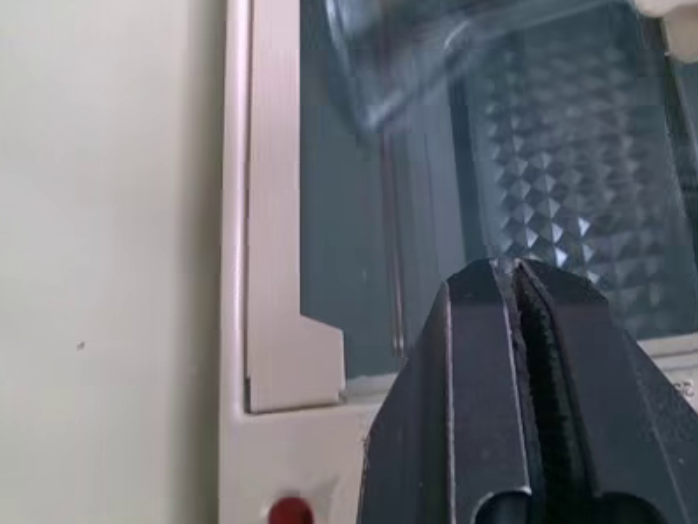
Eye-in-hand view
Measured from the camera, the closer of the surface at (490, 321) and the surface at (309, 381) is the surface at (490, 321).
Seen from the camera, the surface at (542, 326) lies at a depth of 7.5 cm.
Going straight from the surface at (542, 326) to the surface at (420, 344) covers 1.4 cm.
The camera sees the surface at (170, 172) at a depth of 22.3 cm.
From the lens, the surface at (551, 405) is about 6.8 cm away.
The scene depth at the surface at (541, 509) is 6.0 cm.
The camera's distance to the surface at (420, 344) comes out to 7.4 cm.
